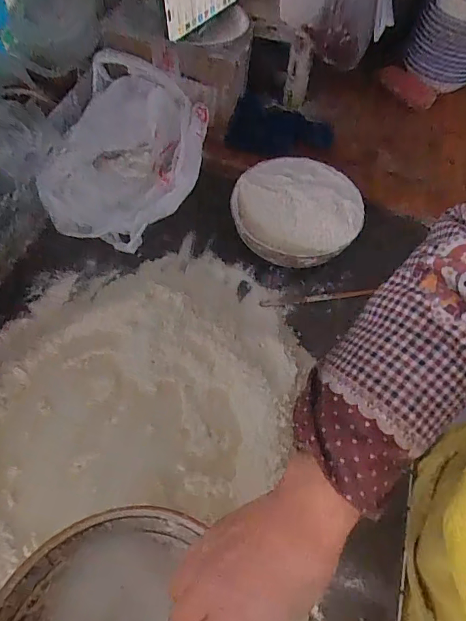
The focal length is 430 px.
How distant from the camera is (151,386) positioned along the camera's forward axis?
516 mm

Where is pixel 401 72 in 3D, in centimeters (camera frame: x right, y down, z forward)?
(32.1, -45.2, 81.9)

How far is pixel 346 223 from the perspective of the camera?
0.603 m

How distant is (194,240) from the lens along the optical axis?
0.647 meters

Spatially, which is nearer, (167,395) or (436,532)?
(436,532)

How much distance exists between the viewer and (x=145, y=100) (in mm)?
645

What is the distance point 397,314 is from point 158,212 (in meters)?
0.406

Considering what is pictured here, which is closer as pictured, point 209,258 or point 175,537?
point 175,537

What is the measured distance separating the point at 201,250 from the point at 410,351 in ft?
1.345

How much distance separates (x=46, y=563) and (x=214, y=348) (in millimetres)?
272

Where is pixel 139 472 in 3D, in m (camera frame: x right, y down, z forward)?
(-0.101, 0.176, 0.467)

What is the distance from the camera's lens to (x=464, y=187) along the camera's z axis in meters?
0.742

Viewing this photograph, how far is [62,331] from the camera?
0.548m

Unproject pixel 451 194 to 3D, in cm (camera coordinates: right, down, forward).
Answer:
(36.5, -19.3, 71.9)

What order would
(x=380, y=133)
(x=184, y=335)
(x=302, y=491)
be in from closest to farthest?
(x=302, y=491) < (x=184, y=335) < (x=380, y=133)

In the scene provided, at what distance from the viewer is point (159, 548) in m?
0.367

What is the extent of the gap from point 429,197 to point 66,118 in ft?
1.888

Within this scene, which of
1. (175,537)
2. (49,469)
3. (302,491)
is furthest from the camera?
(49,469)

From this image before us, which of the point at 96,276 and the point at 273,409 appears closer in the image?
the point at 273,409

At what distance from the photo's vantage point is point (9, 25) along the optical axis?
2.190 feet

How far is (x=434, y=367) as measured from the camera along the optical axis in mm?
279

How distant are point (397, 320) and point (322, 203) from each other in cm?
35.1
